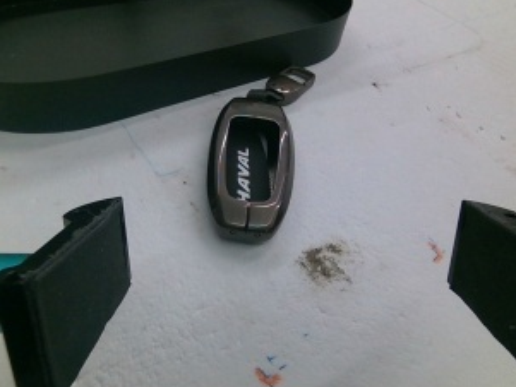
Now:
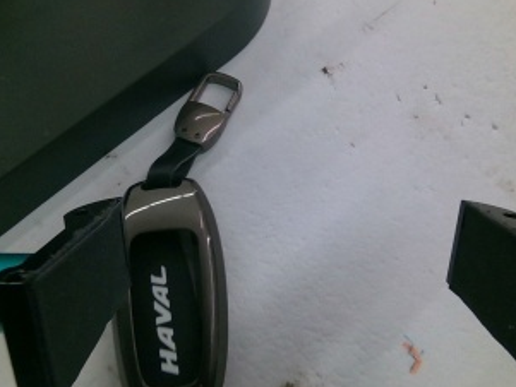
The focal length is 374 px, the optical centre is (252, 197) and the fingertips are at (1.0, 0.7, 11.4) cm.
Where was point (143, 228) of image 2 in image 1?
[241, 115]
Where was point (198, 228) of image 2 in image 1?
[281, 123]
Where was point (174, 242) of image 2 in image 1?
[259, 133]
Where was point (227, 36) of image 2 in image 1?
[308, 46]
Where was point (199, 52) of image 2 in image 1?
[285, 48]
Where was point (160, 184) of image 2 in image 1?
[256, 99]
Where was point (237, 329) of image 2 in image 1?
[294, 204]
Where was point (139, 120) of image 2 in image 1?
[224, 83]
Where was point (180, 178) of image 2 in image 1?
[271, 99]
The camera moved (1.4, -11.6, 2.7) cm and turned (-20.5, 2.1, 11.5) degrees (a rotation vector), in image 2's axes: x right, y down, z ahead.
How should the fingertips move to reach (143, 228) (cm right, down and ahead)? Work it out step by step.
Match in image 1: (241, 115)
Lens distortion: small
Corrected for the turn = (241, 115) rotated by (20.5, -2.1, -11.5) degrees = (191, -38)
Disparity in y = -38 - 228 = -266 px
Pixels from centre = -38 - 197 = -235 px
Depth = (focal length * move down - pixels from centre * move ahead) / disparity = (374 * (-11.6) - (-235) * 2.7) / (-266) = (-4338.4 - (-634.5)) / (-266) = -3703.9 / (-266) = 13.9 cm
Right of the camera = (x - centre x) * depth / focal length = (143 - 252) * 13.9 / 374 = -4.1 cm
Down from the camera = (y - centre y) * depth / focal length = (228 - 197) * 13.9 / 374 = 1.2 cm
From the fingertips = (right, down, depth) - fingertips = (-4.1, 1.2, 13.9) - (1.0, 0.7, 11.4) = (-5.1, 0.5, 2.5) cm
Between the fingers? no
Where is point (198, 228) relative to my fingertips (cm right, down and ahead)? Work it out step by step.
Match in image 1: (281, 123)
Lens distortion: small
Corrected for the turn = (281, 123) rotated by (20.5, -2.1, -11.5) degrees = (238, -37)
Disparity in y = -37 - 228 = -265 px
Pixels from centre = -37 - 197 = -234 px
Depth = (focal length * move down - pixels from centre * move ahead) / disparity = (374 * (-11.6) - (-234) * 2.7) / (-265) = (-4338.4 - (-631.8)) / (-265) = -3706.6 / (-265) = 14.0 cm
Right of the camera = (x - centre x) * depth / focal length = (198 - 252) * 14.0 / 374 = -2.0 cm
Down from the camera = (y - centre y) * depth / focal length = (228 - 197) * 14.0 / 374 = 1.2 cm
From the fingertips = (right, down, depth) - fingertips = (-2.0, 1.2, 14.0) - (1.0, 0.7, 11.4) = (-3.0, 0.5, 2.6) cm
Between the fingers? no
